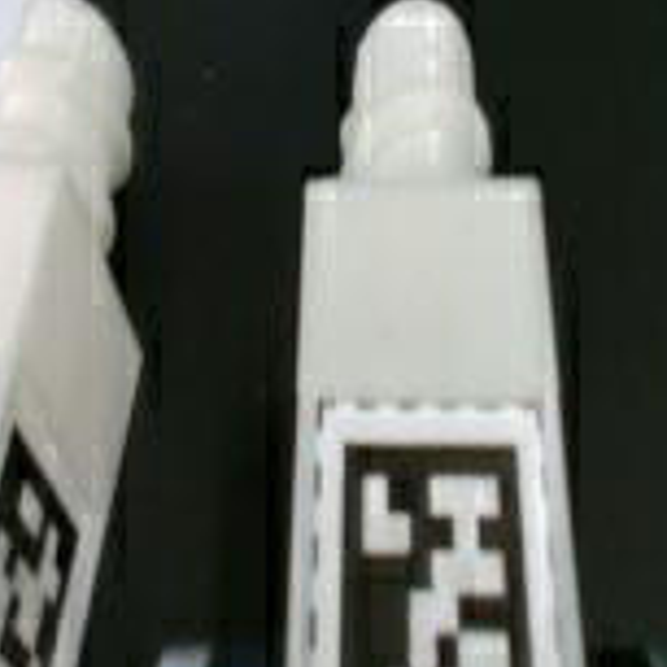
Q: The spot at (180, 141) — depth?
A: Around 139mm
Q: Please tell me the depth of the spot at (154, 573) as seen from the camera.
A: Around 110mm
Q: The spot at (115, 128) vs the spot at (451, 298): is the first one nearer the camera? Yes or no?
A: No
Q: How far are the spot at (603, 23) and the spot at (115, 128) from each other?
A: Around 94mm
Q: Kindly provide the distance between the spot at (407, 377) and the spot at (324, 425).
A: Around 9mm
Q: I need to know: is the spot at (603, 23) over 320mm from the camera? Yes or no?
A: No
